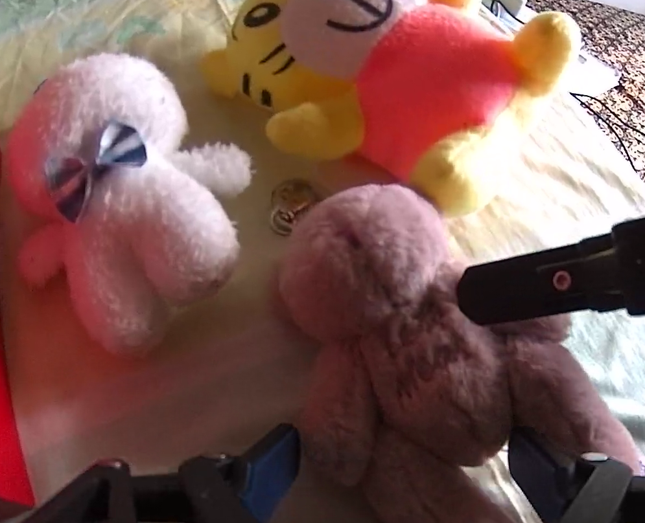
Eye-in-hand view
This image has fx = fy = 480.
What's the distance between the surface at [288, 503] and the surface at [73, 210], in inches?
5.0 in
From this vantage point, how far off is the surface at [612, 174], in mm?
272 mm
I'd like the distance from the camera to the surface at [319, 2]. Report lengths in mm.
202 mm
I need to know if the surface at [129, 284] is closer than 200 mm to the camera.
yes
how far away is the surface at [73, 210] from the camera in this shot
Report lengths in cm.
15.6 cm
